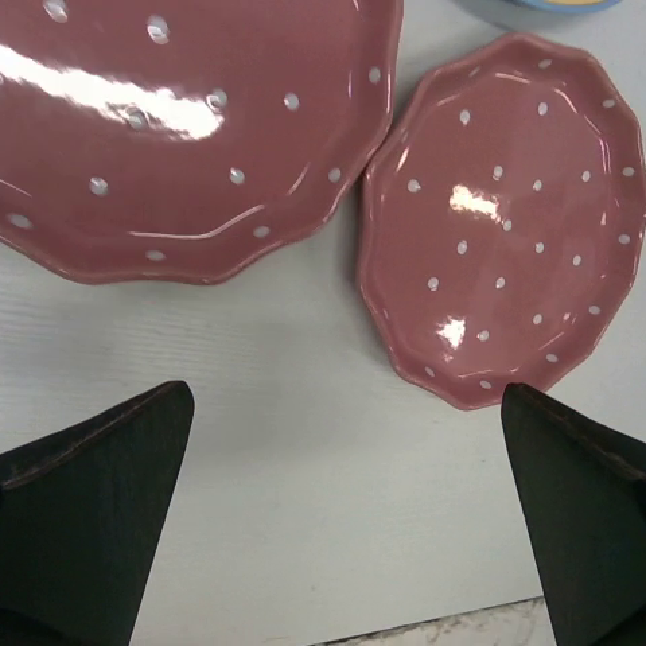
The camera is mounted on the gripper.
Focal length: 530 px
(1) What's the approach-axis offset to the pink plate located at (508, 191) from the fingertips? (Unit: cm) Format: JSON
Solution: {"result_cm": 15.6}
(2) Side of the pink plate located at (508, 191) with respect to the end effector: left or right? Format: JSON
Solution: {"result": "right"}
